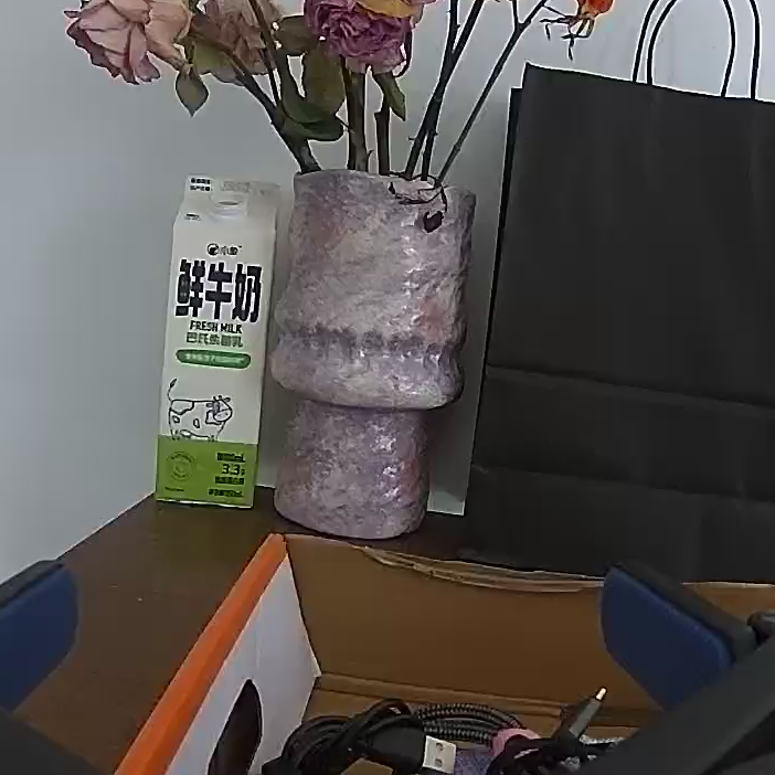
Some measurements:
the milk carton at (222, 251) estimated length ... 23.2 centimetres
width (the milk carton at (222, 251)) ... 6.9 centimetres
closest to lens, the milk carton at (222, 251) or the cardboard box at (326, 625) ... the cardboard box
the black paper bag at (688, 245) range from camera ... 49.6 centimetres
